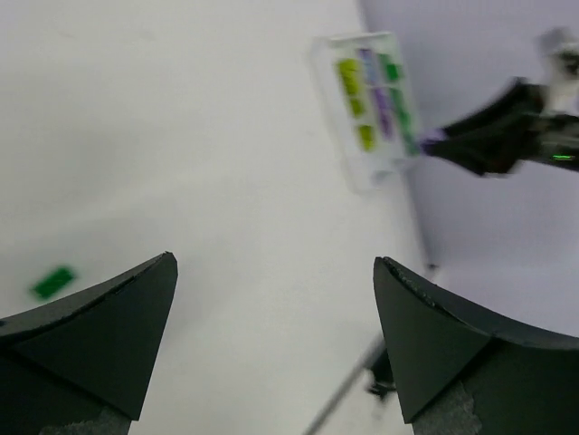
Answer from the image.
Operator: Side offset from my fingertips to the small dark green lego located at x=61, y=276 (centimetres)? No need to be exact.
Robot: left: 19 centimeters
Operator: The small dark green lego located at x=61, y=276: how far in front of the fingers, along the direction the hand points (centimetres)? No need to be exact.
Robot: roughly 7 centimeters
